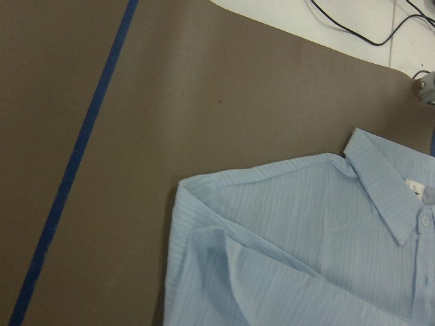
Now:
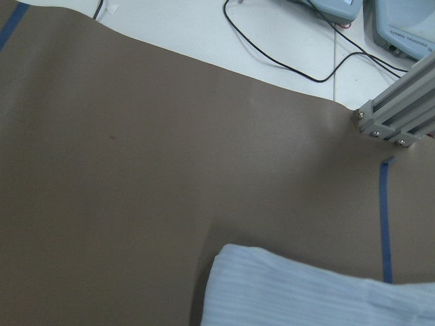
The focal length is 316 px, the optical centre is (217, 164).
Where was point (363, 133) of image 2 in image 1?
[423, 101]
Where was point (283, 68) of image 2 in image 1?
[344, 31]
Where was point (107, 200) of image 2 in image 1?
[221, 151]
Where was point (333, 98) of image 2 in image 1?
[389, 62]
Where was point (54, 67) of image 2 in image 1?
[171, 39]
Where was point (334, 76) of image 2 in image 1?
[391, 39]
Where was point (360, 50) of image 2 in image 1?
[418, 12]
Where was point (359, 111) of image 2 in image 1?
[420, 81]
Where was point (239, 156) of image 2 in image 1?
[318, 119]
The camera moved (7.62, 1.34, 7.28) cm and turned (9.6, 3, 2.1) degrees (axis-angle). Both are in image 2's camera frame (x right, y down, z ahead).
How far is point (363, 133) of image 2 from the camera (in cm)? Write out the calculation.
In image 1: (423, 101)
Lens distortion: small
With the camera's turn undone = (423, 101) rotated by (-9.6, -3, -2.1) degrees = (395, 149)
Shift in x = 395 - 363 = 32 px
Pixels from centre = 395 - 217 = 178 px
Depth = (focal length · move right - pixels from centre · move ahead) / shift = (316 · 7.62 - 178 · 7.28) / 32 = (2407.92 - 1295.84) / 32 = 1112.08 / 32 = 34.8 cm
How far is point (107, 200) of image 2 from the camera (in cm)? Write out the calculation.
In image 1: (221, 151)
Lens distortion: small
With the camera's turn undone = (221, 151) rotated by (-9.6, -3, -2.1) degrees = (205, 204)
Shift in x = 205 - 107 = 98 px
Pixels from centre = 205 - 217 = -12 px
Depth = (focal length · move right - pixels from centre · move ahead) / shift = (316 · 7.62 - (-12) · 7.28) / 98 = (2407.92 - (-87.36)) / 98 = 2495.28 / 98 = 25.5 cm
